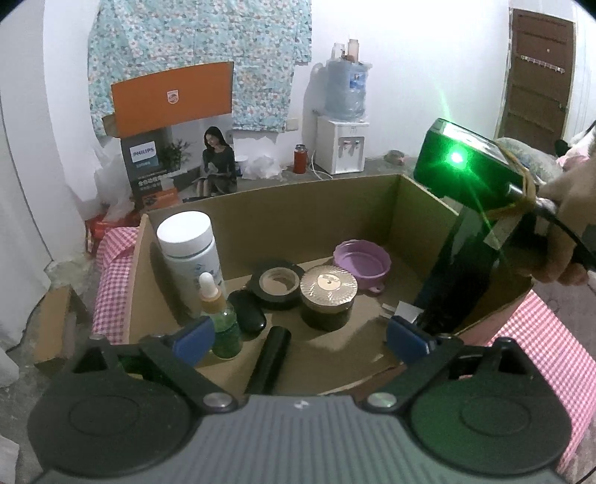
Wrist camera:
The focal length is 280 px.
From the viewpoint of this shot, is the black oval case seen at <247, 312> under 14 centimeters away? (Y/N) Answer: N
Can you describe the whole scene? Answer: An open cardboard box of assorted small items sits on a pink checked cloth in front of a gripper, and a hand at the right holds a dark device with a glowing green light. Behind it is a white-walled room with a water dispenser, a brown door and a flowered fabric hanging over part of the wall. A box with an orange flap and a picture of a woman stands behind the open box.
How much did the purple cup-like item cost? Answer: The photo can't tell that.
Using depth, how far is the open cardboard box seen at <298, 223> from the green dropper bottle seen at <221, 328>? Answer: 15.7 centimeters or so.
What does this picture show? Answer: A gripper faces an open cardboard box holding bottles, a roll of tape and other small items, while a hand holds a device with a bright green light at the right.
